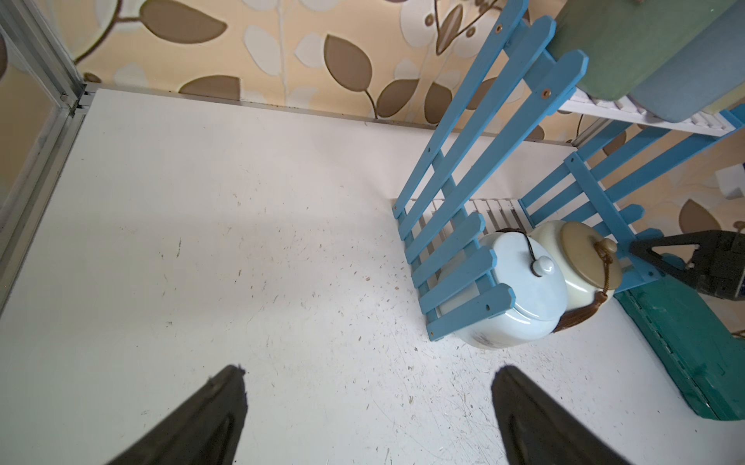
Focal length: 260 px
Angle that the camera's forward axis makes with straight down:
35°
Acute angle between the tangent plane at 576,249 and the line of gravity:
81°
